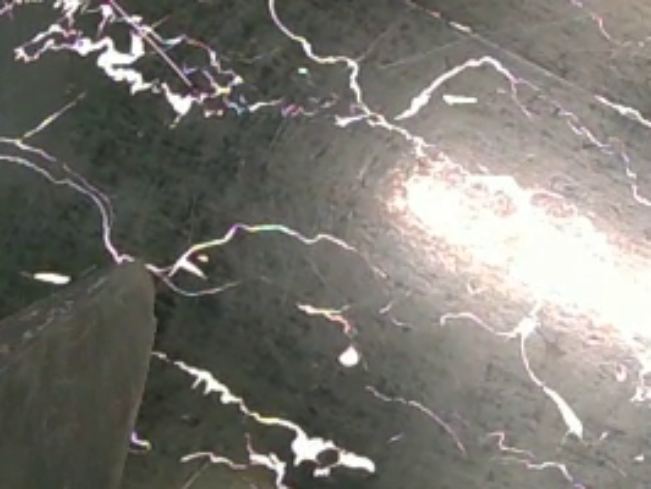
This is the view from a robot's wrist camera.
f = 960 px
The picture puts pixel <35, 6> at a depth of 0.313 meters.
The distance from the camera to pixel <197, 250> is 0.311 meters.
In this image, the depth of pixel <316, 451> is roughly 0.308 meters.
The distance separating pixel <197, 250> and pixel <326, 416> is roughly 0.067 meters.
The distance between the lens and pixel <326, 416> is 0.309 meters.
